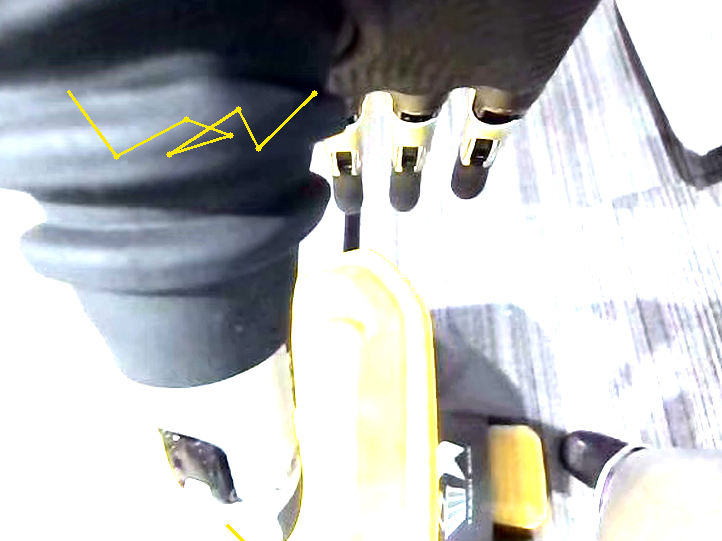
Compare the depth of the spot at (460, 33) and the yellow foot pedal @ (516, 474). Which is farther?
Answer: The yellow foot pedal @ (516, 474).
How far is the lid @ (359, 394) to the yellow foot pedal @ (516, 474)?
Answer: Around 387 mm.
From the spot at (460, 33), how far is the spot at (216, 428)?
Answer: Around 83 mm.
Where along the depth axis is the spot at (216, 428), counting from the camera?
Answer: Around 61 mm.
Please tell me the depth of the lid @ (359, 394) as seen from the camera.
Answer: Around 250 mm.
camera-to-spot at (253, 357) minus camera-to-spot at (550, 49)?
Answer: Around -28 mm.
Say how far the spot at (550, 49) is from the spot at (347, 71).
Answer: Around 49 mm.
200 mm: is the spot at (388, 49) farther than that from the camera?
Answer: No.
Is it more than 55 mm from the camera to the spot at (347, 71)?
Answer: Yes.
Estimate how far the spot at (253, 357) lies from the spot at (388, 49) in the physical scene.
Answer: Around 60 mm.
